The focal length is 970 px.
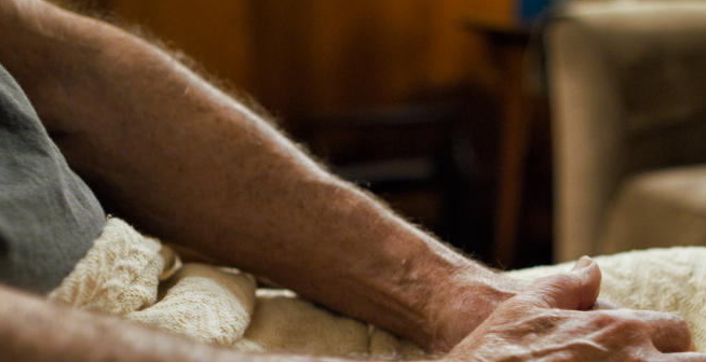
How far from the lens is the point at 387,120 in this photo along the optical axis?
2.79 metres

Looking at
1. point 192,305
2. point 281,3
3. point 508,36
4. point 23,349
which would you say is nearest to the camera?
point 23,349

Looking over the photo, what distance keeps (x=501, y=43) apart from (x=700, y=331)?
188 centimetres

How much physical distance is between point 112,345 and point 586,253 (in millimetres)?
1556

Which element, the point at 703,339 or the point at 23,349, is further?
the point at 703,339

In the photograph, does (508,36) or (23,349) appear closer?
(23,349)

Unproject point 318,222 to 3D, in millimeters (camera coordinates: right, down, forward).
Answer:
(-27, 33, 780)

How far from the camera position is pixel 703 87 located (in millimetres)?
1805

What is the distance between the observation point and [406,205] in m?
3.03

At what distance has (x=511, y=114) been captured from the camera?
8.00ft

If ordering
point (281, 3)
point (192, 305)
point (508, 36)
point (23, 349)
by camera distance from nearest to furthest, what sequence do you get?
1. point (23, 349)
2. point (192, 305)
3. point (508, 36)
4. point (281, 3)

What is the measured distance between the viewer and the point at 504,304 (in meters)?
0.63

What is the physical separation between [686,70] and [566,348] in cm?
135

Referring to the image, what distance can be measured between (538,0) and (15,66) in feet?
6.69

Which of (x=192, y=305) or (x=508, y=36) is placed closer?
(x=192, y=305)

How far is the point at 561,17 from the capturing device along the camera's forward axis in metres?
1.88

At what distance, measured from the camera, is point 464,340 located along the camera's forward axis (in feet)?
1.94

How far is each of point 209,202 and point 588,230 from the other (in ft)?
3.99

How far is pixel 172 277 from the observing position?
2.42 ft

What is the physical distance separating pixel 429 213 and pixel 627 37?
1.39 meters

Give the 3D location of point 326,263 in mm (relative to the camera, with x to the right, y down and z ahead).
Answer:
(-20, 65, 768)

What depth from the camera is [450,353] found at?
0.57m

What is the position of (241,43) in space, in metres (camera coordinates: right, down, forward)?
(-0.32, -0.40, 2.82)
